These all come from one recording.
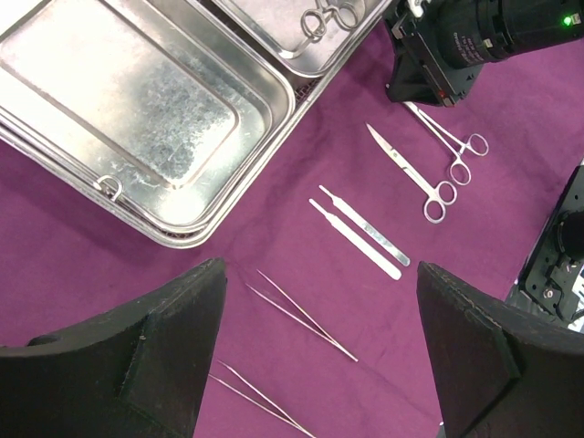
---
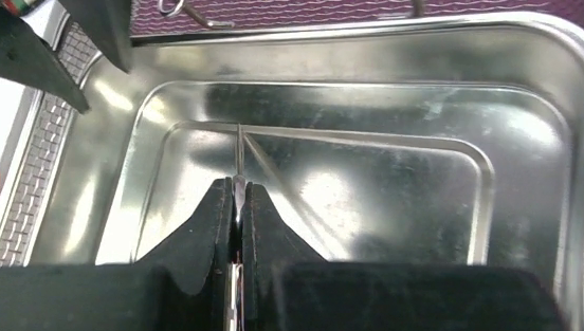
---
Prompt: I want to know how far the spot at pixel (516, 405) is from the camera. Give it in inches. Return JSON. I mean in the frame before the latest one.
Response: {"answer_in": 2.7}

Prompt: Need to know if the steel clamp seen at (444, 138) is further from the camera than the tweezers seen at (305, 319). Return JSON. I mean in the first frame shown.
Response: {"answer": true}

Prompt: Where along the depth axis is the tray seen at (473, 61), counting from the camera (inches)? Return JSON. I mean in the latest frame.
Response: {"answer_in": 6.9}

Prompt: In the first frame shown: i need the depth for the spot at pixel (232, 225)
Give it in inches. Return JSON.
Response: {"answer_in": 14.0}

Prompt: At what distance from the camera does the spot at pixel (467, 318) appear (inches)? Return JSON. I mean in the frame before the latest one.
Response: {"answer_in": 3.6}

